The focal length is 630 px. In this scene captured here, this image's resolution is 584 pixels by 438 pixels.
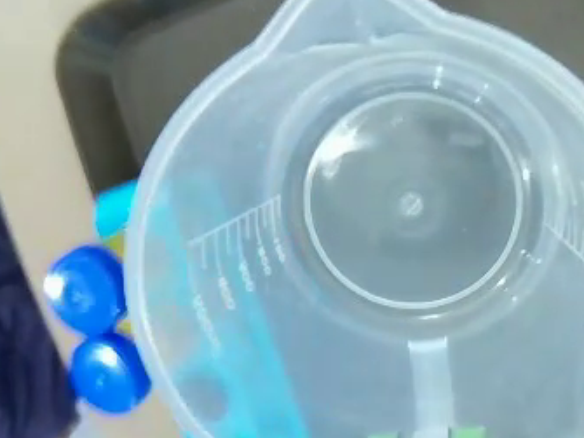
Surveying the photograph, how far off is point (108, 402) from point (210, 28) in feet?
0.619

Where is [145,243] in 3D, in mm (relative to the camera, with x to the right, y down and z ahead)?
(-25, 4, 107)

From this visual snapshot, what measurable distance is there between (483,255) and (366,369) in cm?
6.0

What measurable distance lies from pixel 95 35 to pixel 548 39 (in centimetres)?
22.9

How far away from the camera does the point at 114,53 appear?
0.332m

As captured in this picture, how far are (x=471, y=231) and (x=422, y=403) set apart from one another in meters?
0.068

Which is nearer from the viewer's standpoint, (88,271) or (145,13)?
(88,271)

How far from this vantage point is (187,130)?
0.108 meters

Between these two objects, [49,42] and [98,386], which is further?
[49,42]

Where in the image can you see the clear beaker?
(403, 206)

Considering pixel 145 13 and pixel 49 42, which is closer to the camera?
pixel 145 13

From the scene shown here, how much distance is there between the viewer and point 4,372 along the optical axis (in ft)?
1.434

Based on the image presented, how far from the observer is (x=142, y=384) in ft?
0.794

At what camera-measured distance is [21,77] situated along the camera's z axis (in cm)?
35.7

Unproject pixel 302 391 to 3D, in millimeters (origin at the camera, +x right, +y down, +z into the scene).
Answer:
(2, 40, 145)

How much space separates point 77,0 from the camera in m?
0.337

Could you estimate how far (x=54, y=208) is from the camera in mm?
369

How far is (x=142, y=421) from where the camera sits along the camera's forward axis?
386 millimetres
